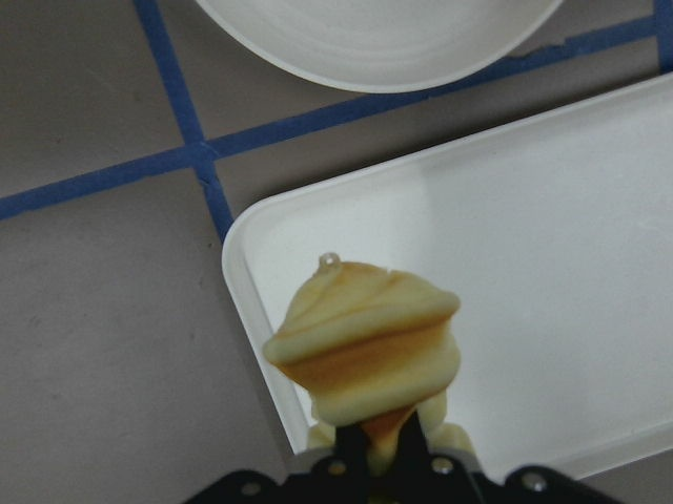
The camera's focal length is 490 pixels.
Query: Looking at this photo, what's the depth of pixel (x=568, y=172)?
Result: 253 mm.
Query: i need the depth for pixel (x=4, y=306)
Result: 251 mm.
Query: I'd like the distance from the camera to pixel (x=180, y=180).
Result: 240 mm.
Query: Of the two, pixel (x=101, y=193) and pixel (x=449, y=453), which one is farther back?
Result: Pixel (x=101, y=193).
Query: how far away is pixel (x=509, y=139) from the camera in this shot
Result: 246 mm.
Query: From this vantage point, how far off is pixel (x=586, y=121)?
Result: 246 mm.
